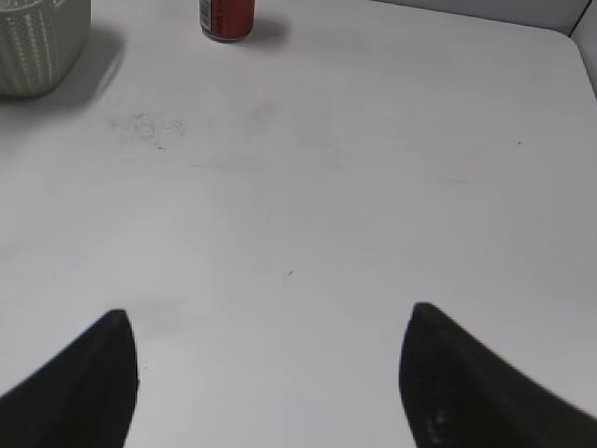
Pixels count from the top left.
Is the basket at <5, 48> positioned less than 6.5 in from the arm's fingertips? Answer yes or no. No.
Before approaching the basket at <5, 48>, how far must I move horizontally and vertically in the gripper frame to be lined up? Left 7.7 in / up 1.5 in.
